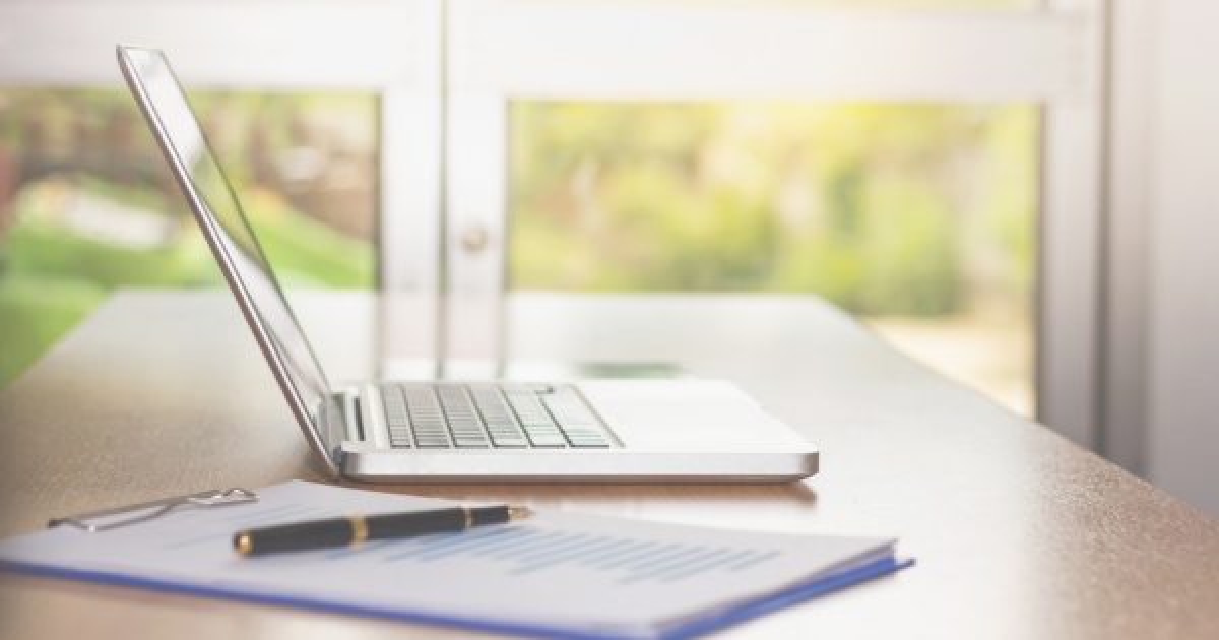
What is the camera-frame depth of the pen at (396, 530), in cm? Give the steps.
Edges: (231, 545), (527, 509)
True size parallel to the image plane ≈ 12.5 cm
Apparent size = √((527 − 231)² + (545 − 509)²) = 298 px
Focal length ≈ 1780 px
Distance = focal length × true size ÷ apparent size = 1780 × 12.5 ÷ 298 = 74.7 cm
